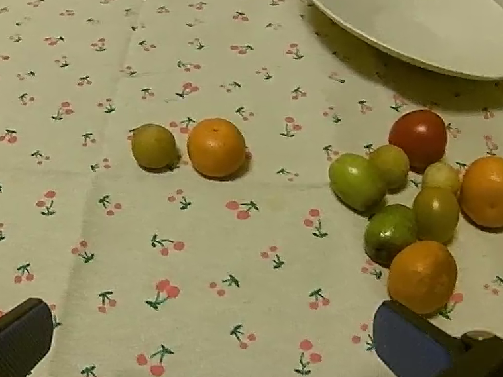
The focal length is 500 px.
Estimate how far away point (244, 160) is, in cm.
29.2
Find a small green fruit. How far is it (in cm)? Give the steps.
Pixel: (154, 146)
Endpoints: (147, 124), (160, 172)
Size in pixels = √((160 - 147)² + (172 - 124)²) = 50 px
Real size ≈ 3.0 cm
Depth = focal length · real size / size in pixels = 500 · 3.0 / 50 = 30.0 cm
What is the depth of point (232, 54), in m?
0.378
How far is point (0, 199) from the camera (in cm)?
27.8
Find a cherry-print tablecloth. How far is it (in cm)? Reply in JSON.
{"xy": [87, 220], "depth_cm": 27.0}
